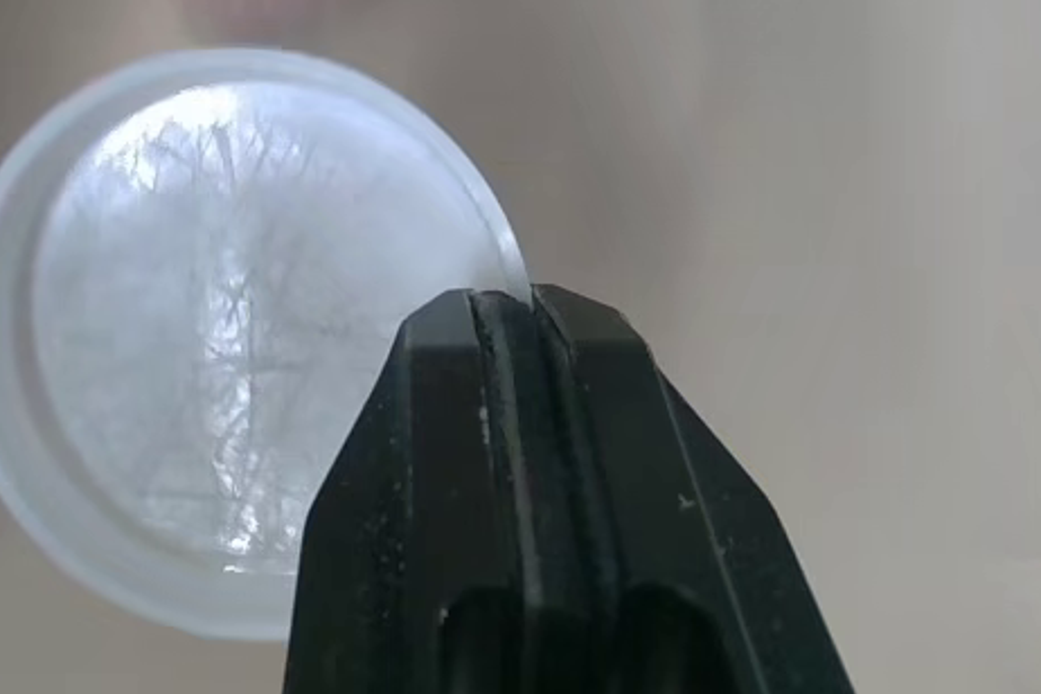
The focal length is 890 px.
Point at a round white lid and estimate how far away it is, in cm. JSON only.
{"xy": [203, 251], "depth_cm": 11.2}
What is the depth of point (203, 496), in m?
0.11
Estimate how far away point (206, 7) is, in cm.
24.9
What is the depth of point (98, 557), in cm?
10.5
